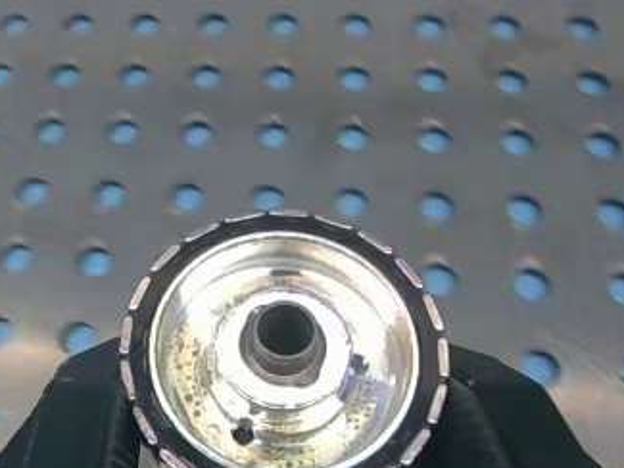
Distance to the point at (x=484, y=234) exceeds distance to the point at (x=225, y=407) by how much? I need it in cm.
7.0cm
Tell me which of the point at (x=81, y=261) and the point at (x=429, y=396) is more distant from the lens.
the point at (x=81, y=261)
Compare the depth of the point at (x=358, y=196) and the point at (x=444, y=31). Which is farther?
the point at (x=444, y=31)
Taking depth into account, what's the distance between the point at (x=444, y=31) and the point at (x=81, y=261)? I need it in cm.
9.9cm
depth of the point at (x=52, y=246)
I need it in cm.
14.7cm
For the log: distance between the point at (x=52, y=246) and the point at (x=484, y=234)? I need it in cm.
8.5cm
